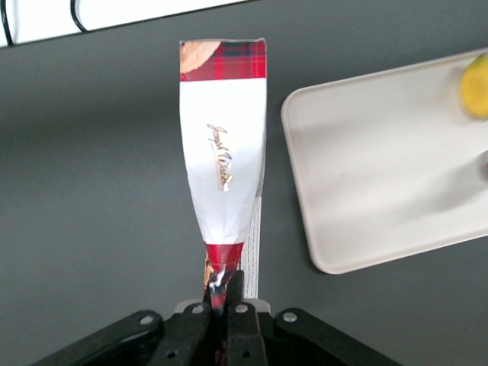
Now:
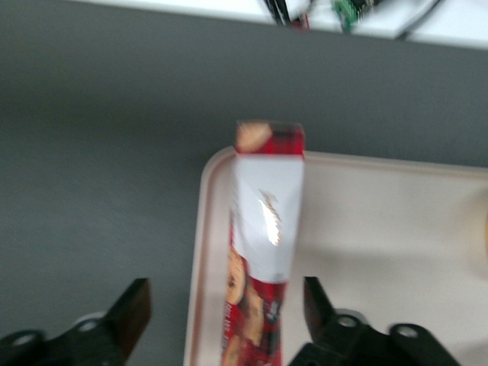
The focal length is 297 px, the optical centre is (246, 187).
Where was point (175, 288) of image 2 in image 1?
[286, 186]
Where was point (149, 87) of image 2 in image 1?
hidden
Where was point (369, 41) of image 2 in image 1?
out of view
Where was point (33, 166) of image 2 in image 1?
[172, 142]
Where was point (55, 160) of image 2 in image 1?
hidden
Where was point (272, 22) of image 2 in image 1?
out of view
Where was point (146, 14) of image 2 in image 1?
[202, 13]
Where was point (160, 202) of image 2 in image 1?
hidden
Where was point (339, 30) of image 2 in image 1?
out of view
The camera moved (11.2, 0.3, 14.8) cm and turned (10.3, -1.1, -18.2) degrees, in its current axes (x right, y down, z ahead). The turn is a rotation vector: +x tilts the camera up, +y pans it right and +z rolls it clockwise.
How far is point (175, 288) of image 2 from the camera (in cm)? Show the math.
Match in image 1: (286, 186)
Lens distortion: small
Without the rotation = (286, 186) rotated by (-10.3, 1.1, 18.2) degrees = (282, 253)
Shift in x = 282 − 175 = 107 px
Pixels from centre = 282 − 246 = 36 px
Depth = (focal length × move right − pixels from centre × move ahead) / shift = (297 × 11.2 − 36 × 14.8) / 107 = (3326.4 − 532.8) / 107 = 2793.6 / 107 = 26.1 cm
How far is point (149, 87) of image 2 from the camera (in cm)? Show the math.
Match in image 1: hidden, so can't triangulate
Depth ≈ 28.0 cm
